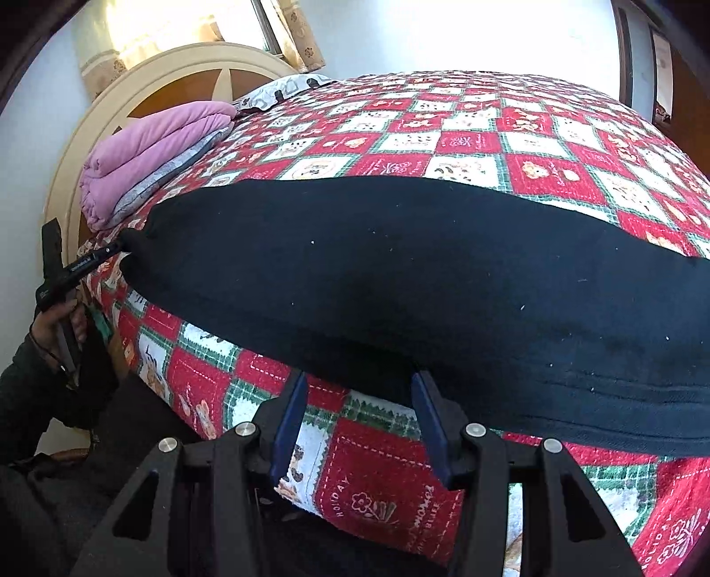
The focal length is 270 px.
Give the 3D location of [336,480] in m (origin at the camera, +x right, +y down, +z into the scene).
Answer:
(-0.012, 0.095, 0.125)

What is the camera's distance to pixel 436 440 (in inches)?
3.01

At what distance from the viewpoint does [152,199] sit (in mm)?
515

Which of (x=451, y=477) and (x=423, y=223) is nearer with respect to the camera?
(x=451, y=477)

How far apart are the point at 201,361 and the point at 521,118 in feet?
1.804

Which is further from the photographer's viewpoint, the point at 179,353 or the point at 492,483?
the point at 179,353

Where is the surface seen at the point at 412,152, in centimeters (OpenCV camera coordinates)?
(6.6, -18.5, 28.8)

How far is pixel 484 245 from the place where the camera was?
15.3 centimetres

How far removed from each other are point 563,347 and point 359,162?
0.282 m

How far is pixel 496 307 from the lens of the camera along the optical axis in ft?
0.429

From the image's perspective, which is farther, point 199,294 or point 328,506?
point 199,294

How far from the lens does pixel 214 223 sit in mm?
254

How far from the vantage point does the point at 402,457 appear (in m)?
0.120

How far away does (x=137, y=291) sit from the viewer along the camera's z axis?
0.895ft

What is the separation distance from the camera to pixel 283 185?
0.827 feet

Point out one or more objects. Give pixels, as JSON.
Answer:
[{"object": "cream headboard", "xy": [147, 84]}]

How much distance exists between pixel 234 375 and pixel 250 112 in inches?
46.75

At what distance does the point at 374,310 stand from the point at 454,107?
510 mm
